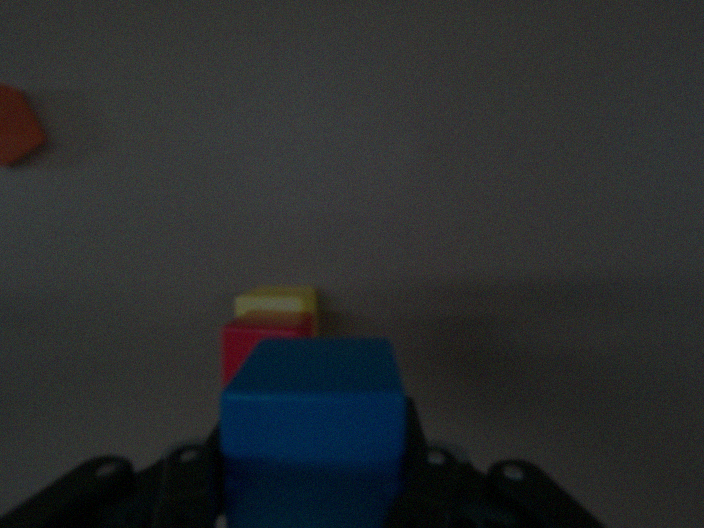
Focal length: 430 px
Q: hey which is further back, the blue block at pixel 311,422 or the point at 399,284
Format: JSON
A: {"estimate": "point at 399,284"}
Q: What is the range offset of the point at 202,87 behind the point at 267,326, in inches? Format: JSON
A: {"estimate_in": 3.1}
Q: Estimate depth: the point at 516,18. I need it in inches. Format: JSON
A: {"estimate_in": 12.1}
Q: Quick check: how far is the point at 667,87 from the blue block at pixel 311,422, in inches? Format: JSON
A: {"estimate_in": 13.6}
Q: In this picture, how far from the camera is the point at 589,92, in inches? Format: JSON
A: {"estimate_in": 12.1}
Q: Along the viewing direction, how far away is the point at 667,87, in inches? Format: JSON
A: {"estimate_in": 11.8}
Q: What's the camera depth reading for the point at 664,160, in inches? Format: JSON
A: {"estimate_in": 12.1}
